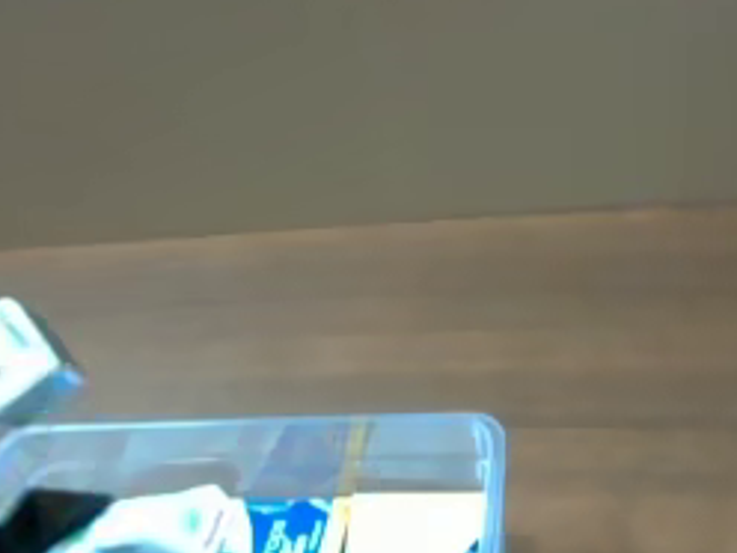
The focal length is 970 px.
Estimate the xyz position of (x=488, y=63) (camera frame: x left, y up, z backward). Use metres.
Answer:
(-0.090, 0.155, -0.729)

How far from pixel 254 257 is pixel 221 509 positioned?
344mm

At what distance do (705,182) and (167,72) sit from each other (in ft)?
1.422

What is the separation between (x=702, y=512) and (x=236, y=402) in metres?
0.345

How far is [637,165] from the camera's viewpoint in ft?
2.497

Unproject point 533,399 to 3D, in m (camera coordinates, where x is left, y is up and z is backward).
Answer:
(-0.114, -0.086, -0.655)

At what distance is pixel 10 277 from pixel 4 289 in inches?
0.62

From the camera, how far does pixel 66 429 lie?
64.8cm

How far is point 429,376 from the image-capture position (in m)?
0.698

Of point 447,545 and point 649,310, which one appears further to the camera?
point 649,310

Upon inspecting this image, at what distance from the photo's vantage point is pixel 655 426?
0.612 meters

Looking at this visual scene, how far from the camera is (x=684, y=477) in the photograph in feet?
1.895

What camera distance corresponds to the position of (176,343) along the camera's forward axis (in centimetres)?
79.3

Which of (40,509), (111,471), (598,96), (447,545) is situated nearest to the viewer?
(40,509)

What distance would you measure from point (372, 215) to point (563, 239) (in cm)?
17.0

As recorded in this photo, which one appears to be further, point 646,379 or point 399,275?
point 399,275

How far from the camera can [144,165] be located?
860 millimetres

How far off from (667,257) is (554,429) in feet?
0.617

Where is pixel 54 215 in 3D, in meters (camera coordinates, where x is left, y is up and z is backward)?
(0.290, 0.054, -0.924)

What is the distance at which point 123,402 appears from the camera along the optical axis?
0.752m

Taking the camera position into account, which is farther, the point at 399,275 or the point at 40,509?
the point at 399,275

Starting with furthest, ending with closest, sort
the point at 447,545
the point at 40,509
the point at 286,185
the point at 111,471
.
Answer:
the point at 286,185 → the point at 111,471 → the point at 447,545 → the point at 40,509

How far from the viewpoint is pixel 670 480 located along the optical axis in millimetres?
579
